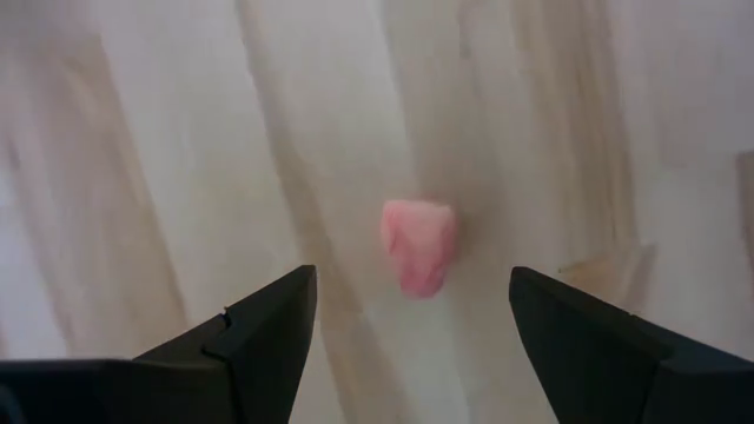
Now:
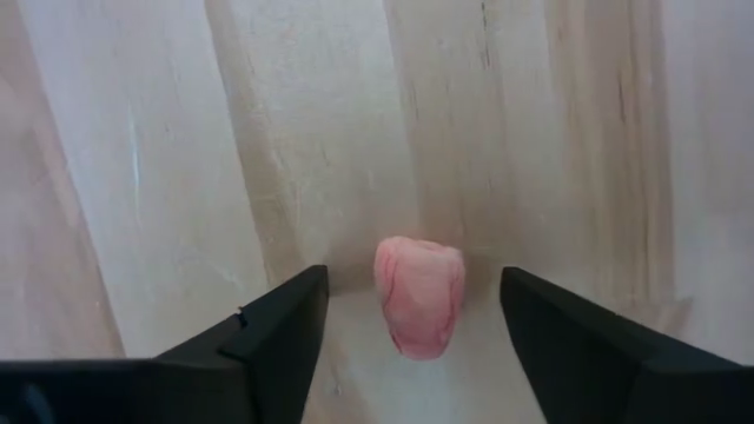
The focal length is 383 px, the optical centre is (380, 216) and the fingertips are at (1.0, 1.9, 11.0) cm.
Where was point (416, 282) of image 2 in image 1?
[414, 236]
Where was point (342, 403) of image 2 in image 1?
[358, 339]
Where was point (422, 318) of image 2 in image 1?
[420, 264]
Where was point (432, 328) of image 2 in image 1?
[430, 271]
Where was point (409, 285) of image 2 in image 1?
[408, 239]
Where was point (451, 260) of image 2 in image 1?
[442, 216]
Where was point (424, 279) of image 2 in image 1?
[420, 233]
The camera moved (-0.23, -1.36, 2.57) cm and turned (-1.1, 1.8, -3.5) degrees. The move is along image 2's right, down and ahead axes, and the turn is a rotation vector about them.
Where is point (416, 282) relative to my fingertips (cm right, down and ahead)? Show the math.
In image 1: (414, 236)
Lens distortion: small
Corrected for the turn = (414, 236) rotated by (1.1, -1.8, 3.5) degrees = (401, 230)
Shift in y = 230 - 282 = -52 px
Pixels from centre = 230 - 216 = 14 px
Depth = (focal length * move down - pixels from centre * move ahead) / shift = (383 * (-1.36) - 14 * 2.57) / (-52) = (-520.88 - 35.98) / (-52) = -556.86 / (-52) = 10.7 cm
Right of the camera = (x - centre x) * depth / focal length = (416 - 380) * 10.7 / 383 = 1.0 cm
Down from the camera = (y - centre y) * depth / focal length = (282 - 216) * 10.7 / 383 = 1.8 cm
From the fingertips = (right, down, depth) - fingertips = (1.0, 1.8, 10.7) - (1.0, 1.9, 11.0) = (0.0, -0.1, -0.3) cm
Between the fingers? yes
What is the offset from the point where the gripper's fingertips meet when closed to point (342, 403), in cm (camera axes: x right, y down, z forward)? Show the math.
In image 1: (358, 339)
Lens distortion: small
Corrected for the turn = (358, 339) rotated by (1.1, -1.8, 3.5) degrees = (339, 329)
Shift in y = 329 - 403 = -74 px
Pixels from centre = 329 - 216 = 113 px
Depth = (focal length * move down - pixels from centre * move ahead) / shift = (383 * (-1.36) - 113 * 2.57) / (-74) = (-520.88 - 290.41) / (-74) = -811.29 / (-74) = 11.0 cm
Right of the camera = (x - centre x) * depth / focal length = (342 - 380) * 11.0 / 383 = -1.1 cm
Down from the camera = (y - centre y) * depth / focal length = (403 - 216) * 11.0 / 383 = 5.4 cm
From the fingertips = (right, down, depth) - fingertips = (-1.1, 5.4, 11.0) - (1.0, 1.9, 11.0) = (-2.1, 3.5, 0.0) cm
Between the fingers? no
